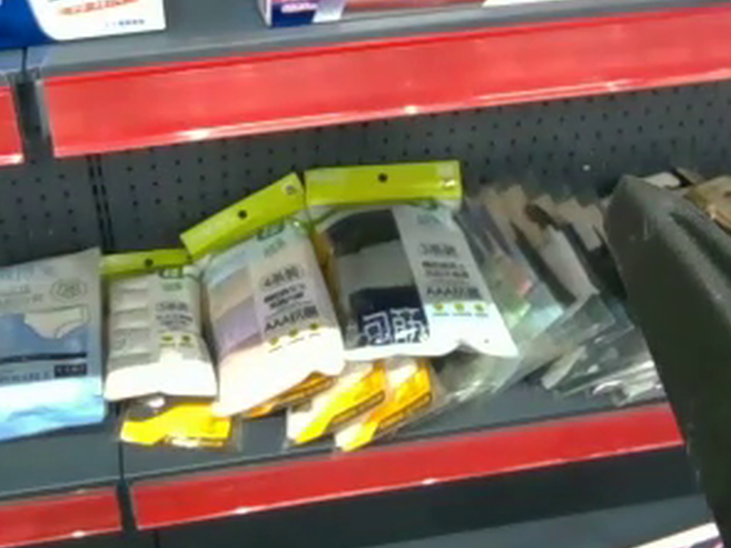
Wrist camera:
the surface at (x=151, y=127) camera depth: 15.6 inches.
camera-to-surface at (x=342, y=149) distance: 34.3 inches.
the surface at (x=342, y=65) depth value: 16.4 inches.
